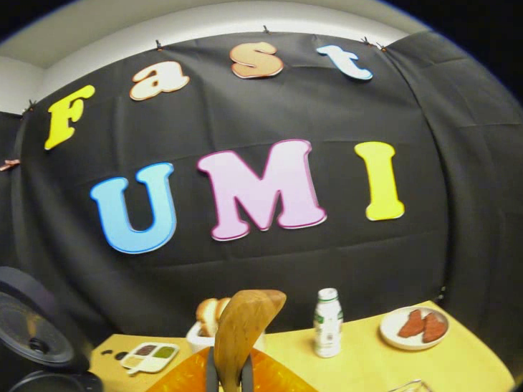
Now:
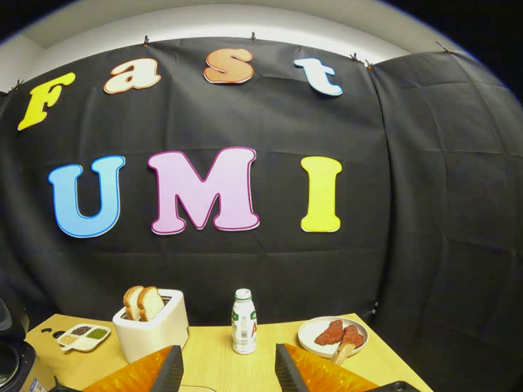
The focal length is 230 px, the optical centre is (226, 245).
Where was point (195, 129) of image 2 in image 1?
[241, 126]
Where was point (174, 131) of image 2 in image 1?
[219, 130]
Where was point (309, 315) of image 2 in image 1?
[387, 308]
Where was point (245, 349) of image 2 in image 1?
[329, 352]
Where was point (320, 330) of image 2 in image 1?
[401, 322]
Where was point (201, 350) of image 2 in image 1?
[281, 358]
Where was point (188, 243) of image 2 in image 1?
[253, 246]
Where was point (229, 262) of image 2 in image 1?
[299, 262]
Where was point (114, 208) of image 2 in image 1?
[169, 219]
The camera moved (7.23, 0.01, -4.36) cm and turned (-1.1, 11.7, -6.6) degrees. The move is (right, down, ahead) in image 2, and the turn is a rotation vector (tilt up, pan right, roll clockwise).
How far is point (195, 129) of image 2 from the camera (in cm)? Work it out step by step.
Match in image 1: (241, 126)
Lens distortion: too large to triangulate
Depth ≈ 71.5 cm
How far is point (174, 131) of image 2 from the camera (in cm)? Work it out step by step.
Match in image 1: (219, 130)
Lens distortion: too large to triangulate
Depth ≈ 71.1 cm
